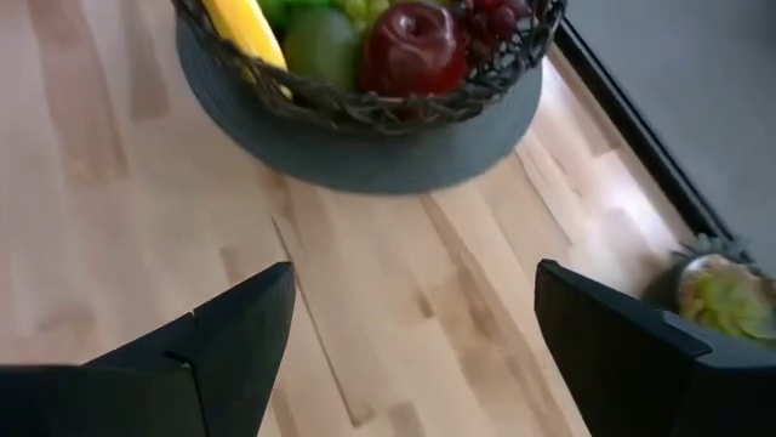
Q: Q: lateral offset of the basket at (346, 111) from the end effector's fingertips. I need it in inches.
A: left: 1.5 in
Q: From fingertips to the red fruit at (414, 60), what's the distance? I need it in inches.
A: 8.2 in
Q: Quick one: depth of the basket at (346, 111)? I need it in inches.
A: 10.0 in
